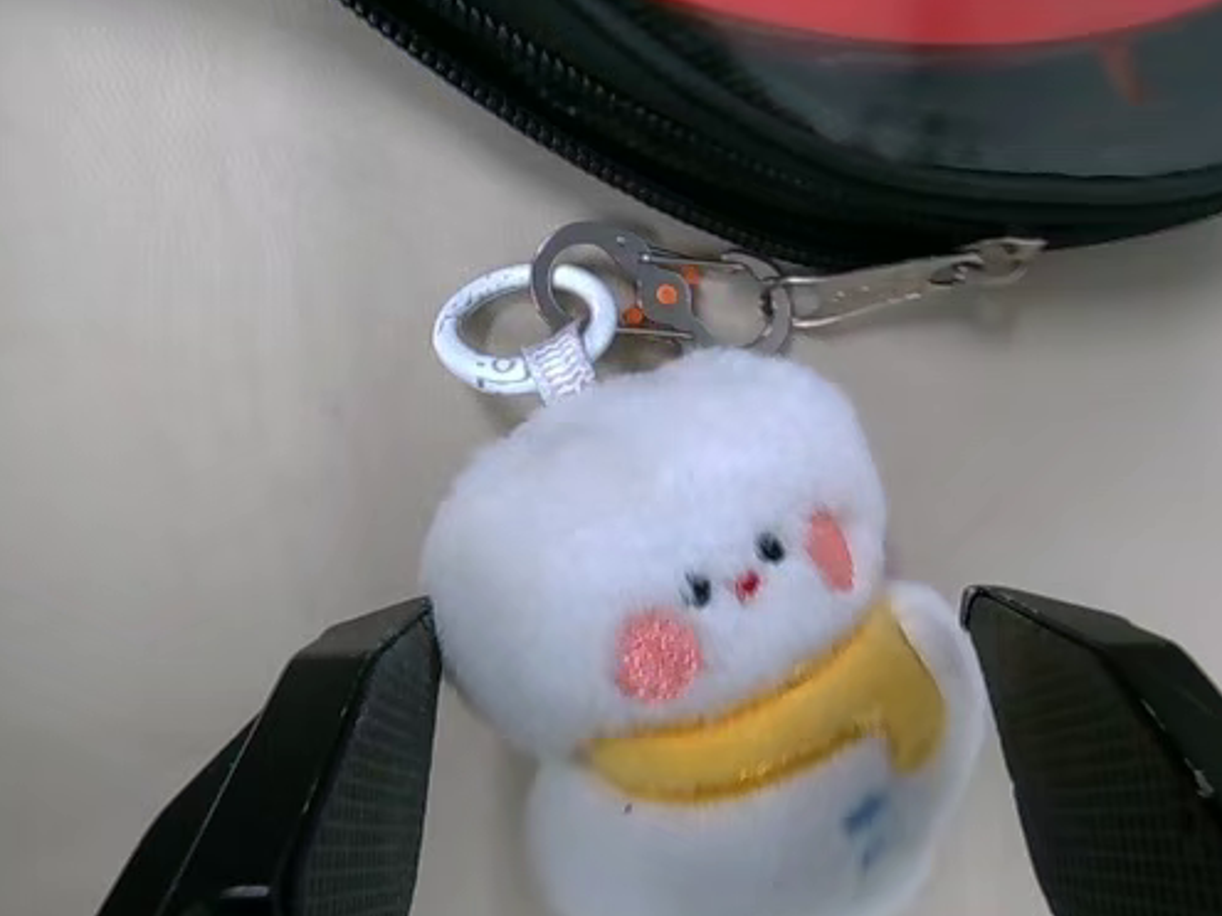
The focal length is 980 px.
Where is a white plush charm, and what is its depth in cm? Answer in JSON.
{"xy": [749, 714], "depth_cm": 9.7}
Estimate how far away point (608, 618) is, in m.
0.091
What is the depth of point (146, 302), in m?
0.118
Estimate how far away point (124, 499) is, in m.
0.119
